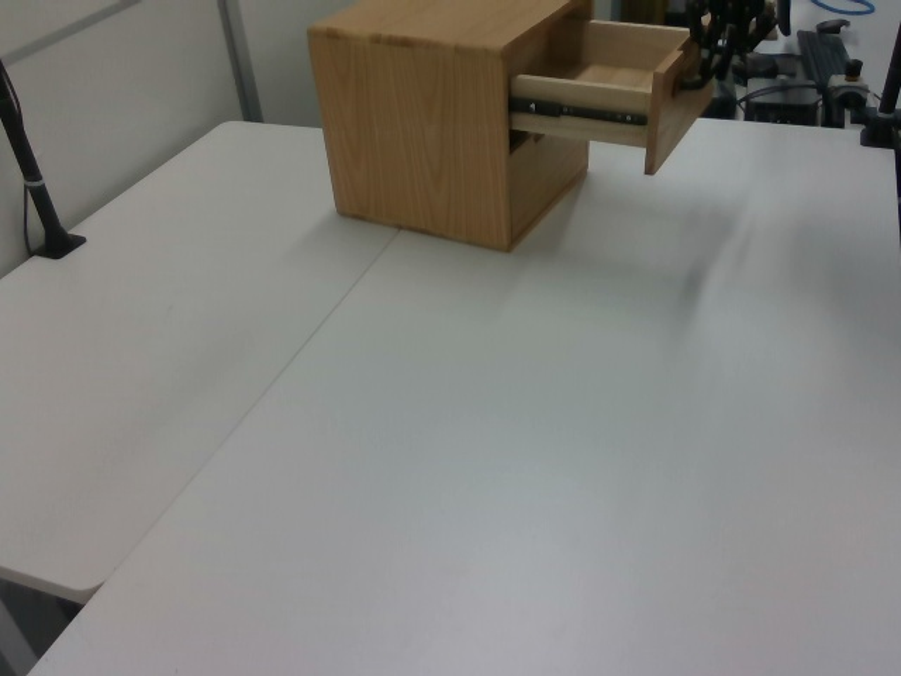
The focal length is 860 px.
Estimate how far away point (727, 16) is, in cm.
120.8
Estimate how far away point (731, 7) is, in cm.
120.1
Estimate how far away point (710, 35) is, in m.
1.243
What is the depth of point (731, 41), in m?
1.249
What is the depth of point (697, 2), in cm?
120.8
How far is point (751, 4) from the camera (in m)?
1.209
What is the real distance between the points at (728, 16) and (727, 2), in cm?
1.9
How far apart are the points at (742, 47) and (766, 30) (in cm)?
3.8
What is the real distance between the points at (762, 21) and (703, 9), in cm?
9.0
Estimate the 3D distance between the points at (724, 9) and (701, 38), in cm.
4.7
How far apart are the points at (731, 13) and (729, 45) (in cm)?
5.5
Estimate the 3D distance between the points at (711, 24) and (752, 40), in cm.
6.2
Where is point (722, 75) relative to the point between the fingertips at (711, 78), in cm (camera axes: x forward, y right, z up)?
-1.1, 1.3, 0.1
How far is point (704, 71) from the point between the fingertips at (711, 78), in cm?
2.0
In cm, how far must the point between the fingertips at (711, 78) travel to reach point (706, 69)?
2.2
